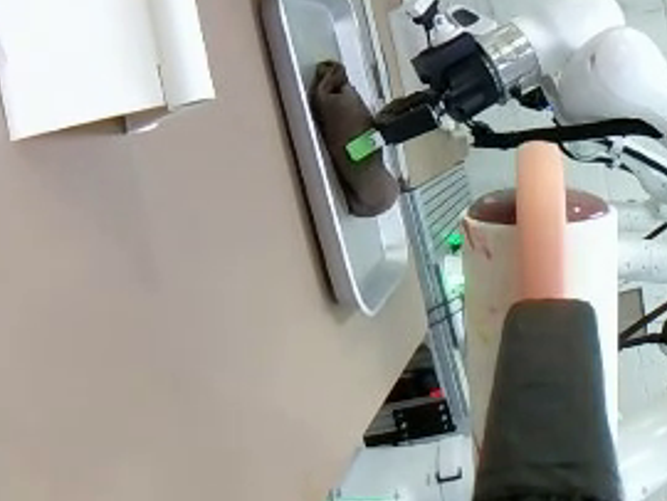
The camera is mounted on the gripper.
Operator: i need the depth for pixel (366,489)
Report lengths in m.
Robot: Depth: 1.128 m.
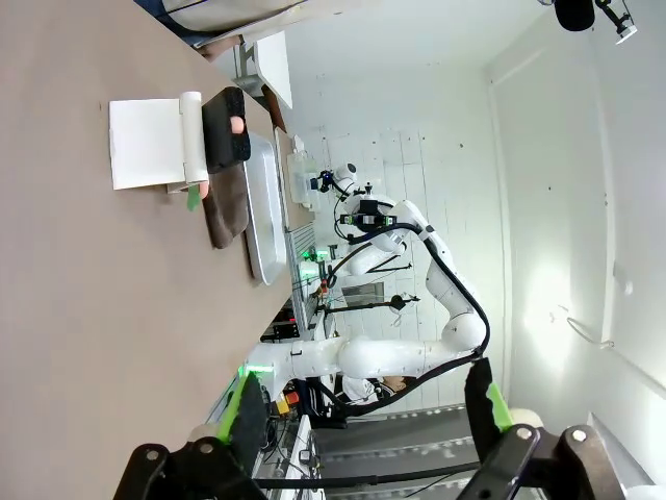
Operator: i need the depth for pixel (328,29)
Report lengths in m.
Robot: Depth: 2.807 m.
